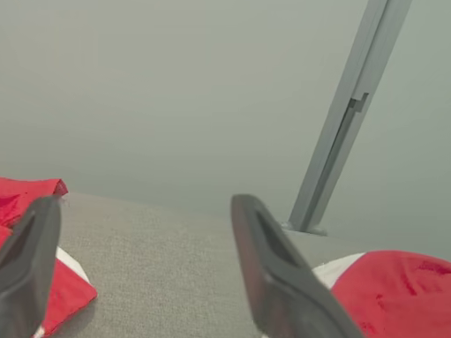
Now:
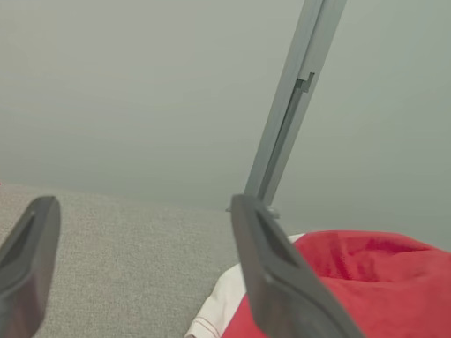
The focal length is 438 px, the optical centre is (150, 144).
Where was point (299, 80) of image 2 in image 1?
[353, 100]
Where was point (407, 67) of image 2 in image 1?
out of view
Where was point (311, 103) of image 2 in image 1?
[364, 123]
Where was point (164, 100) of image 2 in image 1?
[217, 116]
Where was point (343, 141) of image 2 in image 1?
[396, 162]
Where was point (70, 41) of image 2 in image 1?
[129, 58]
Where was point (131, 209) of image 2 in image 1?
[190, 221]
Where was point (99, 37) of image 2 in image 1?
[156, 55]
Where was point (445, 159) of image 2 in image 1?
out of view
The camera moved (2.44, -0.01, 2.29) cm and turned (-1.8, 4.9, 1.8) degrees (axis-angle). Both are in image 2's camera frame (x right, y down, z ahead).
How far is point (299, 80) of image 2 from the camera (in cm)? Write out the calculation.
Same point in image 1: (353, 100)
Lens distortion: small
Without the rotation = (353, 100) rotated by (1.8, -4.9, -1.8) degrees = (308, 82)
Parallax in x = 308 - 299 = 9 px, too small to triangulate
Depth by eye ~ 74.2 cm
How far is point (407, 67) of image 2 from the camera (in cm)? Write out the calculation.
Same point in image 1: out of view, so can't triangulate
Depth by eye ~ 73.9 cm
